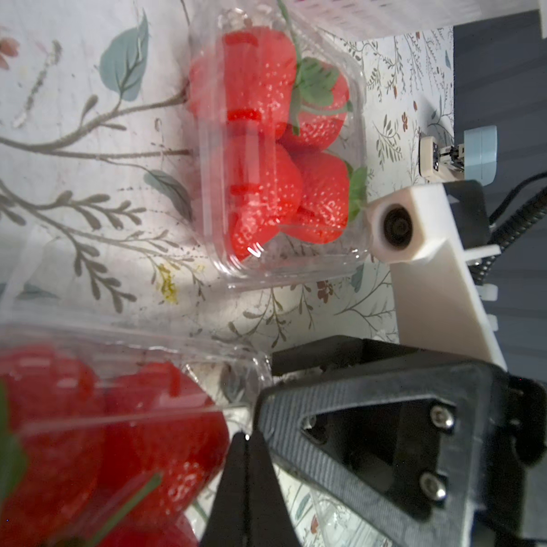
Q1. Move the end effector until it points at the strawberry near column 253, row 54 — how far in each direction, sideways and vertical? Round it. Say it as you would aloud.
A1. Zero centimetres to the right, then ten centimetres up.

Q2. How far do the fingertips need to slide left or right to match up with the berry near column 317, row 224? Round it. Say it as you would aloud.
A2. Three centimetres to the right.

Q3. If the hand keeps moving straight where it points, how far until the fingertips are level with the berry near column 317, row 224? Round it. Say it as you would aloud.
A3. Seven centimetres.

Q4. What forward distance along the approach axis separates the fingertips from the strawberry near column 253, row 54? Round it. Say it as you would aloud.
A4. Six centimetres.

